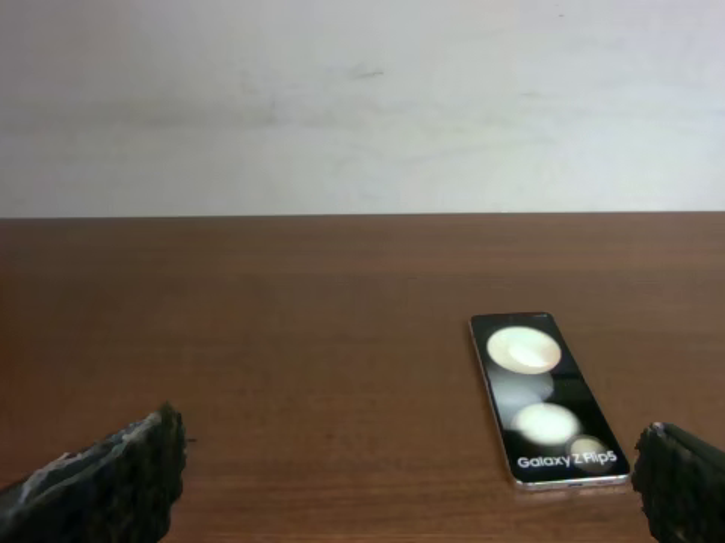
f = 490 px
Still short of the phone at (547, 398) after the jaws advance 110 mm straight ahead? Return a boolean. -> True
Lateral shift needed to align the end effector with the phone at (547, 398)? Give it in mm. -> 88 mm right
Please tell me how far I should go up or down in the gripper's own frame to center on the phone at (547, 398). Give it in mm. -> 155 mm down
